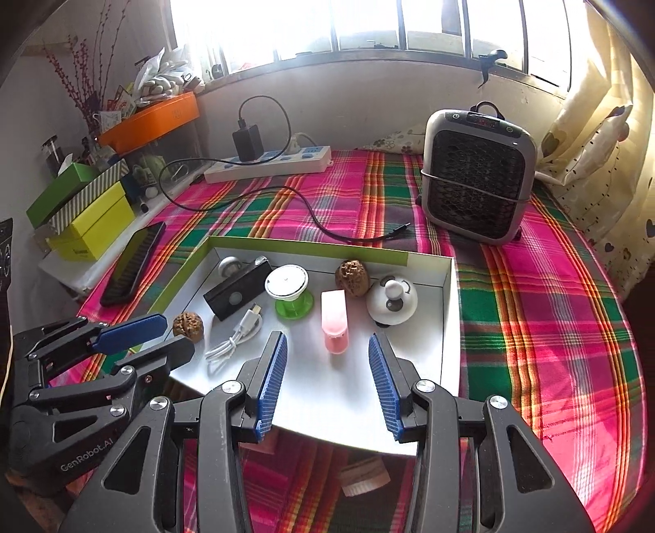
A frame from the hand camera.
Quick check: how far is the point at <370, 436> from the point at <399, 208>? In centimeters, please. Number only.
25
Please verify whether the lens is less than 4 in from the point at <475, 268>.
No
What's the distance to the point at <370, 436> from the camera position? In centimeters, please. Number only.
13
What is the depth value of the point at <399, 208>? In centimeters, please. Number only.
30
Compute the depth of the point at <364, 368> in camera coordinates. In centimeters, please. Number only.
17
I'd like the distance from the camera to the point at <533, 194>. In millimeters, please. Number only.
310
